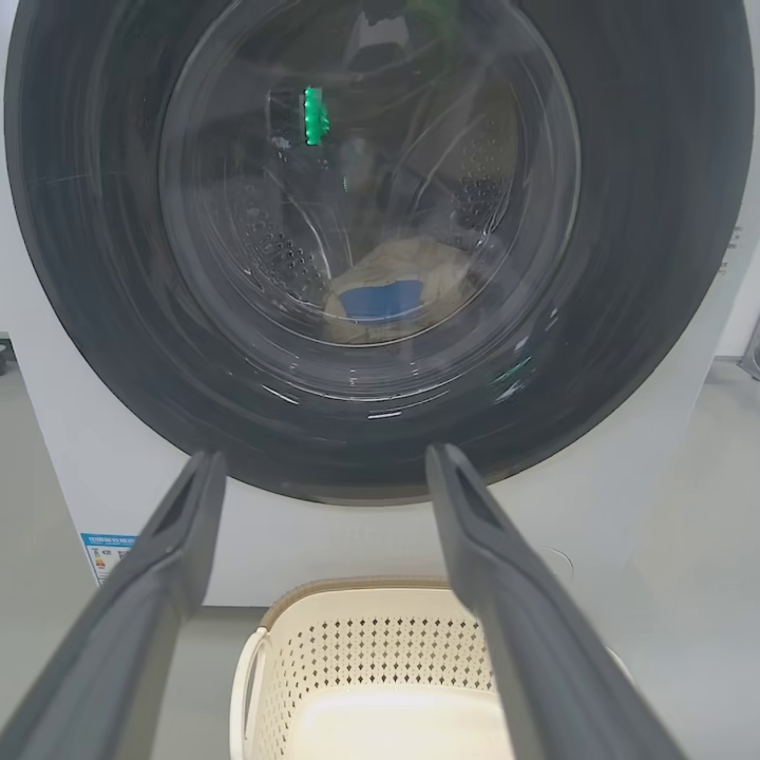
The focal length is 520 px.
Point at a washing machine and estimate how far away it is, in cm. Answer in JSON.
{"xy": [398, 198], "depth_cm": 40.9}
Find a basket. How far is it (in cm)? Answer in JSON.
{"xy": [365, 679], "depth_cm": 51.3}
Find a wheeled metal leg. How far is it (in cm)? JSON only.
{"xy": [755, 365], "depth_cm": 106.7}
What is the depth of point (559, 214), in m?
0.369
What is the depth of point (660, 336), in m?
0.357
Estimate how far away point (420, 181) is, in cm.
39.8
